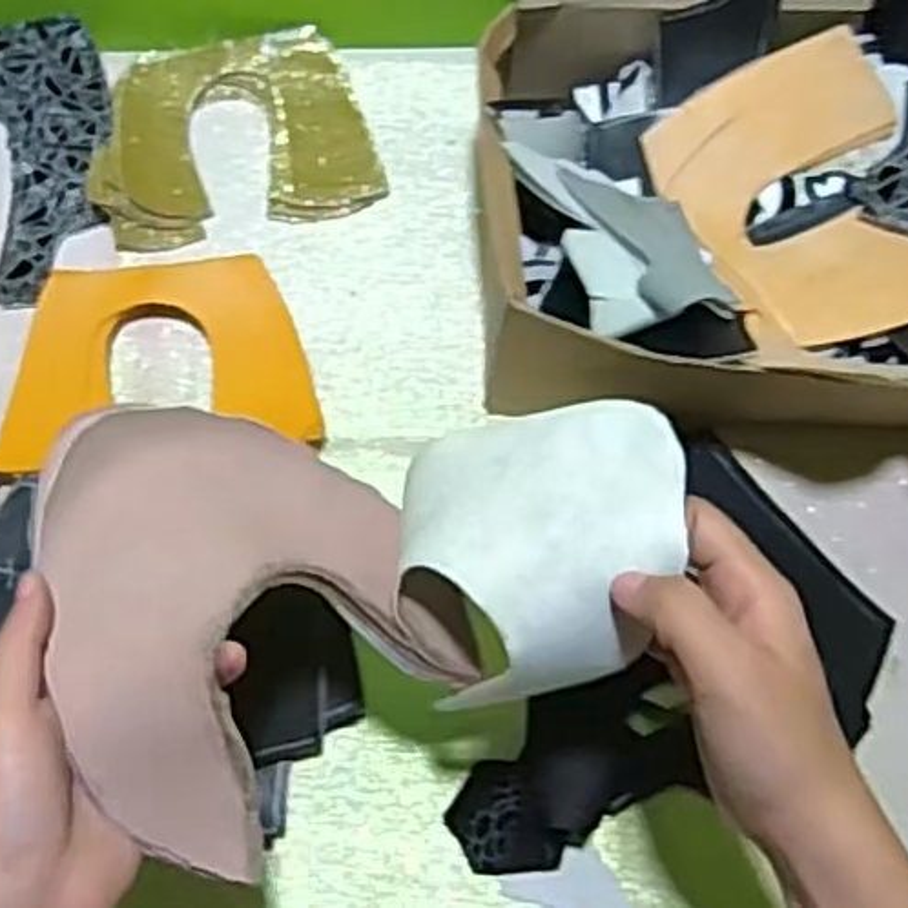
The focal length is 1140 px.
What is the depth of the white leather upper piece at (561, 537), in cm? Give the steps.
Opposite edges: (544, 411), (544, 693)
True span ≈ 10.0 cm
Span in the image = 693 − 411 = 282 px
Depth = focal length × true span / span in the image = 1140 × 10.0 / 282 = 40.4 cm
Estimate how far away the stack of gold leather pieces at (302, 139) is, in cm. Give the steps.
Opposite edges: (88, 192), (373, 137)
True span ≈ 17.6 cm
Span in the image = √((373 − 88)² + (192 − 137)²) = 290 px
Depth = focal length × true span / span in the image = 1140 × 17.6 / 290 = 69.2 cm
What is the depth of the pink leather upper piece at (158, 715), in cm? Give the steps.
Opposite edges: (247, 421), (251, 886)
True span ≈ 16.8 cm
Span in the image = √((251 − 247)² + (886 − 421)²) = 465 px
Depth = focal length × true span / span in the image = 1140 × 16.8 / 465 = 41.2 cm
